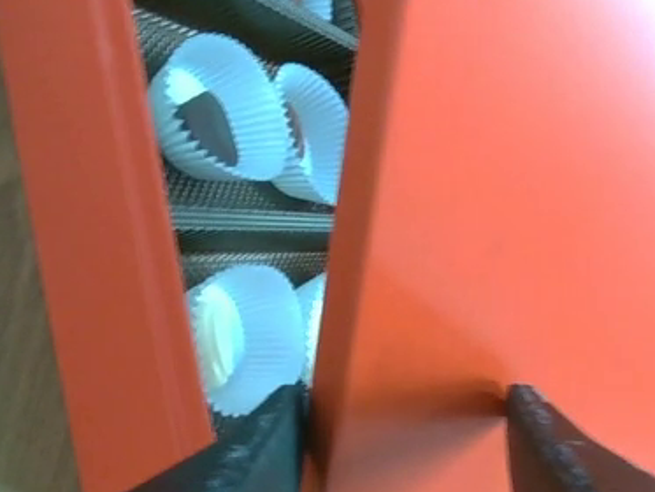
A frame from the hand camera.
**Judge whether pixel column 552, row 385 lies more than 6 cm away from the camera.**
Yes.

